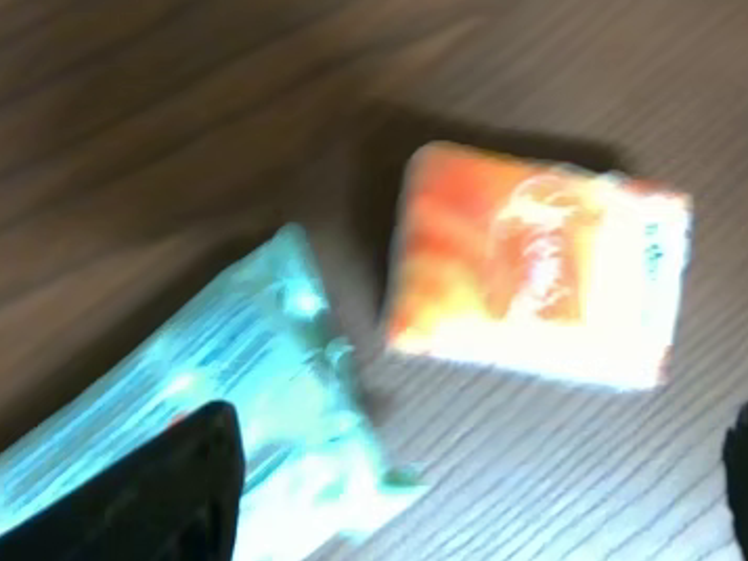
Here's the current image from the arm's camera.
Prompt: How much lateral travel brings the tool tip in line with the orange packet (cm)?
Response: Right 1.6 cm.

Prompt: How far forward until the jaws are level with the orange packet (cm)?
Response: 7.6 cm.

